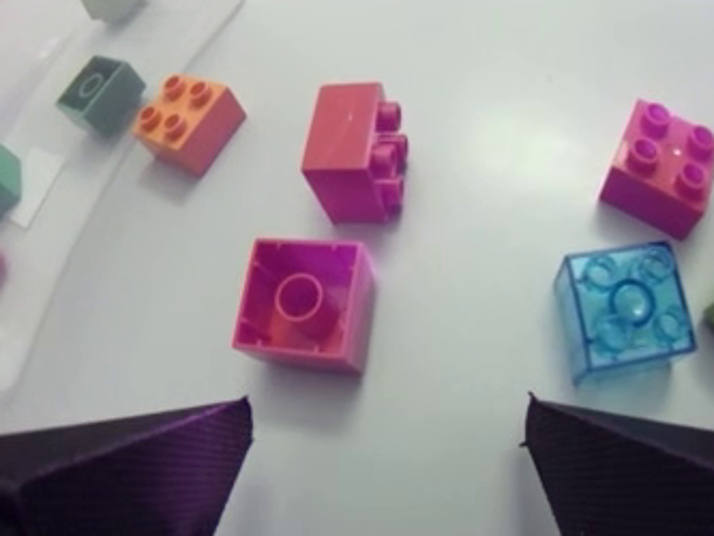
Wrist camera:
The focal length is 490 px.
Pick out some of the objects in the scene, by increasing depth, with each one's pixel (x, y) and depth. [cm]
1. translucent blue toy brick: [625, 307], 11.3 cm
2. pink toy brick: [354, 155], 12.6 cm
3. pink toy brick: [305, 303], 13.2 cm
4. orange toy brick: [191, 118], 16.0 cm
5. teal toy brick: [103, 99], 17.7 cm

